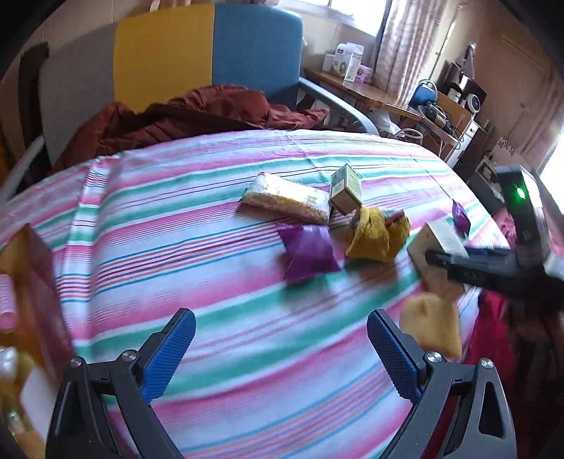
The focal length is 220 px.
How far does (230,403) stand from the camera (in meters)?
0.126

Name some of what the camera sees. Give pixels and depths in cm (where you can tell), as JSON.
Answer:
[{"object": "spongy yellow block", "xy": [432, 330], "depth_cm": 15.1}, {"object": "shiny gold tin", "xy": [32, 282]}, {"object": "pink roller", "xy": [7, 300]}]

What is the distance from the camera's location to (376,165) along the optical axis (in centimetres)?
36.6

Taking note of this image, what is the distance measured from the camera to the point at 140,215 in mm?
206

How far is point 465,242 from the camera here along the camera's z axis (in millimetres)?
300

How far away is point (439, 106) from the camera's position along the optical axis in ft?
3.949

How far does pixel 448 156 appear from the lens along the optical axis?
1.425 meters

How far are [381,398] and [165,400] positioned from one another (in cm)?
17.7

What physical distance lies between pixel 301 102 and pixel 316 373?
1.316m

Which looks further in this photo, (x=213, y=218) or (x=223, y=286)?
(x=213, y=218)

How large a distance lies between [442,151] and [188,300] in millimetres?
2186

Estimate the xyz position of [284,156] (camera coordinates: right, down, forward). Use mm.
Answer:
(5, -139, 314)

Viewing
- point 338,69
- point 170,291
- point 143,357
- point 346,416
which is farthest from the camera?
point 338,69

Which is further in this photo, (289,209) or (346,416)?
(289,209)

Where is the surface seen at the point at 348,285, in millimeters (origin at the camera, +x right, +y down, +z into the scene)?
(68, 38, 206)

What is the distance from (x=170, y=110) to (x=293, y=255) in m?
0.408

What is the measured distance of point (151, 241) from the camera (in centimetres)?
19.2

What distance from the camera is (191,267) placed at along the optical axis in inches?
7.34
